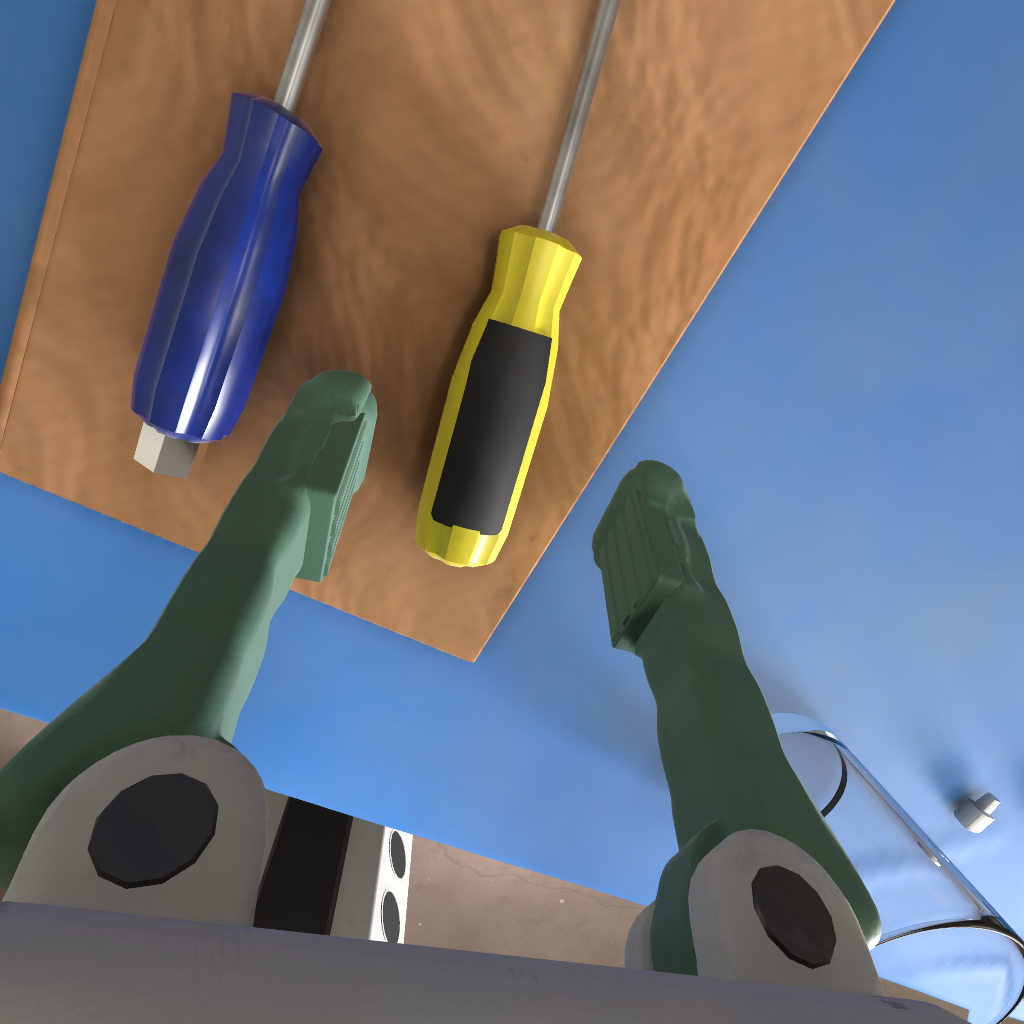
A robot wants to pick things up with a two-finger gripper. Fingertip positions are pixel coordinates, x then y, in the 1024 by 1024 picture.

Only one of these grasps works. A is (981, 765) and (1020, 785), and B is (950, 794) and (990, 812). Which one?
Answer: B

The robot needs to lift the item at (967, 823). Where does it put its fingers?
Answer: [[925, 830], [1017, 772]]

